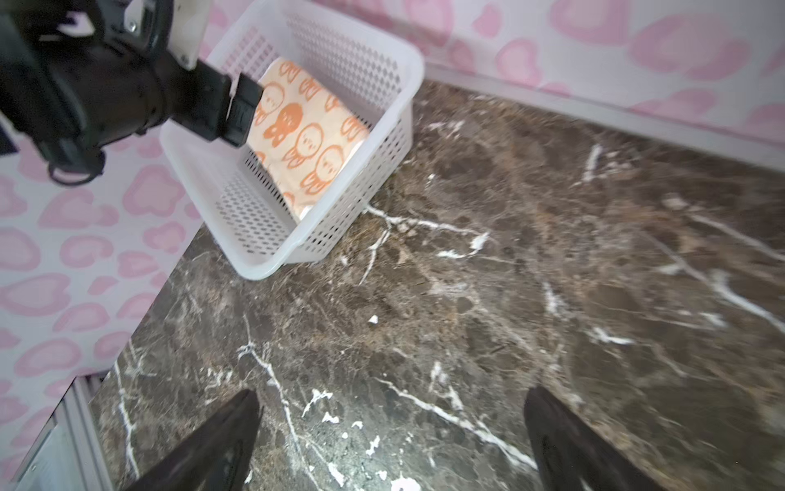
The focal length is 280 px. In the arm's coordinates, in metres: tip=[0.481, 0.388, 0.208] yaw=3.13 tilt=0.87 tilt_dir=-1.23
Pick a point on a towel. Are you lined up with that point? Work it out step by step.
Towel: at (306, 140)
Where the gripper would land if lowered straight down: (465, 366)
Gap right in the image: about -0.174 m
Gap up in the image: about 0.259 m
Image right, in the arm's axes = (cos(yaw), sin(yaw)) = (cos(3.13), sin(3.13)) = (-1.000, 0.012)
Image up, in the arm's axes = (-sin(yaw), cos(yaw)) = (-0.012, -1.000)
Move = gap right * image right + gap up * image up = -0.174 * (-1.000, 0.012) + 0.259 * (-0.012, -1.000) = (0.171, -0.261) m
Target = tip + move = (0.481, 0.388) + (0.171, -0.261) = (0.652, 0.127) m
Distance to move = sqrt(0.171^2 + (-0.261)^2) = 0.312 m
Lined up (within 0.02 m)? 0.312 >= 0.02, so no
